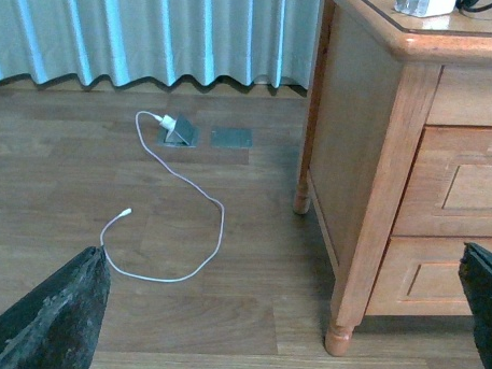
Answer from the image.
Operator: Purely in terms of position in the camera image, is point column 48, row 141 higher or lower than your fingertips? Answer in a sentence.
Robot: In the camera image, point column 48, row 141 appears higher than the fingertips.
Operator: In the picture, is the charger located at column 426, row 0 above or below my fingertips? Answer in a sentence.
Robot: In the picture, the charger located at column 426, row 0 is above the fingertips.
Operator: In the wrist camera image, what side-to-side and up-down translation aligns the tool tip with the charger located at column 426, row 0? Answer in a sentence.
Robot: In the wrist camera view, aligning the jaws with the charger located at column 426, row 0 takes a move of 170 millimetres right and 14 millimetres up.
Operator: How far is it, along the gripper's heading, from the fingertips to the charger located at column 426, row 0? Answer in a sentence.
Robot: In the gripper's forward direction, the gap from the tips to the charger located at column 426, row 0 measures 350 millimetres.
